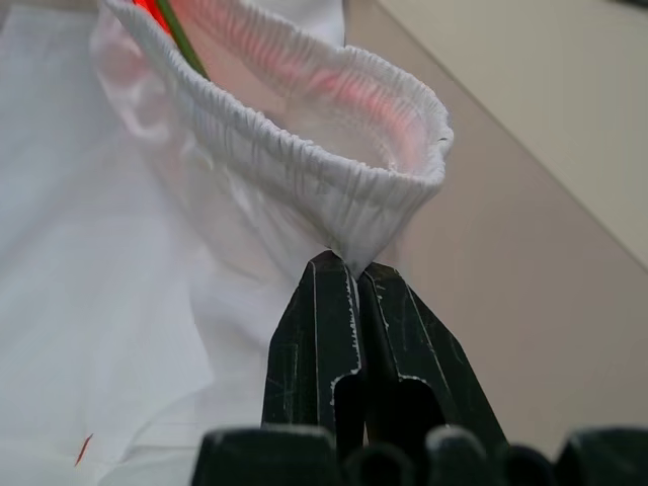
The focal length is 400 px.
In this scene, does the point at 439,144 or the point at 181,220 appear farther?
the point at 181,220

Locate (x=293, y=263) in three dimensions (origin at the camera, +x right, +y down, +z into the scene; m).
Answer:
(-0.007, 0.006, 0.110)

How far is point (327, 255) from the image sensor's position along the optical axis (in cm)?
7.6

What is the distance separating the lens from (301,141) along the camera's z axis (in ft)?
0.25

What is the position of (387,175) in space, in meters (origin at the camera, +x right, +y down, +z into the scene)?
(0.012, -0.012, 0.070)

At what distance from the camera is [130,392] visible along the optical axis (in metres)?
0.18

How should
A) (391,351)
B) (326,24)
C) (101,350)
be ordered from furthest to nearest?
1. (326,24)
2. (101,350)
3. (391,351)

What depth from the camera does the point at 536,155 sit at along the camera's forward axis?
0.30 m

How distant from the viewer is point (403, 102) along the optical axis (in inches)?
3.93

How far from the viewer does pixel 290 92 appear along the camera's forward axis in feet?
0.41

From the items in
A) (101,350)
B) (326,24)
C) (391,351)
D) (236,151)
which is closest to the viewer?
(391,351)

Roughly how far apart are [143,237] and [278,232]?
5.35 inches

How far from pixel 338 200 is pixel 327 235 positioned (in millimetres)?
10

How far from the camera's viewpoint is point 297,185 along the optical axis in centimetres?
8.1

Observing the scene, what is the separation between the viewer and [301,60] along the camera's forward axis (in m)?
0.12

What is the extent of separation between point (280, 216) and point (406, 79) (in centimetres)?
4.6

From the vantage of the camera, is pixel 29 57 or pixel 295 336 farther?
pixel 29 57

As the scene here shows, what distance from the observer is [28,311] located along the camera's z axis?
191mm

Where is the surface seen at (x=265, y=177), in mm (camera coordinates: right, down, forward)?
(-12, -15, 91)

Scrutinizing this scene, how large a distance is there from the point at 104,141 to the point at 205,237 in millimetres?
102

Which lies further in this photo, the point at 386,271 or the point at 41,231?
the point at 41,231

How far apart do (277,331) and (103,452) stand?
0.16 m
